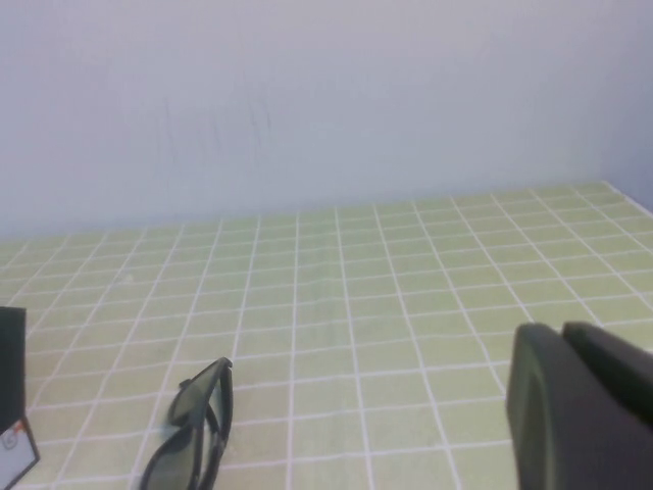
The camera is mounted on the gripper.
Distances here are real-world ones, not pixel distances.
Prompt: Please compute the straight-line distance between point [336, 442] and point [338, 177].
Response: 42.6 cm

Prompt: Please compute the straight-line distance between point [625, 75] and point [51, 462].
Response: 69.5 cm

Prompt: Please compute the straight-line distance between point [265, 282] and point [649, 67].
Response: 50.0 cm

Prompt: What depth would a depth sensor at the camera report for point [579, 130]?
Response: 74.4 cm

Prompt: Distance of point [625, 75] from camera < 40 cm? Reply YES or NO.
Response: NO

